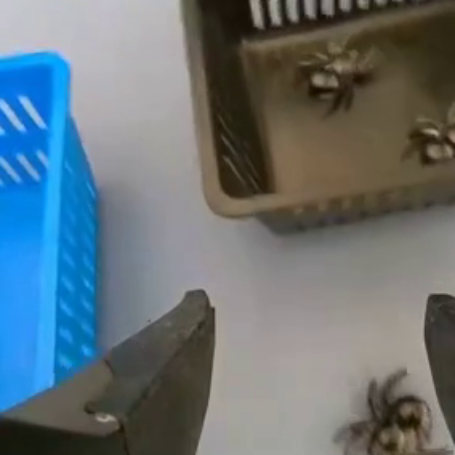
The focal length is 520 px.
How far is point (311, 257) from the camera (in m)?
0.179
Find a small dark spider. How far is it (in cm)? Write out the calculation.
Location: (337, 71)
Opposite edges: (310, 93), (376, 53)
Size in pixels = sqrt((376 - 310)^2 + (93 - 53)^2) = 77 px
Actual size: about 3.2 cm
Depth = focal length * actual size / size in pixels = 520 * 3.2 / 77 = 21.6 cm
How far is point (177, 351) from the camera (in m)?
0.080
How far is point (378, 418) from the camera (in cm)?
15.6
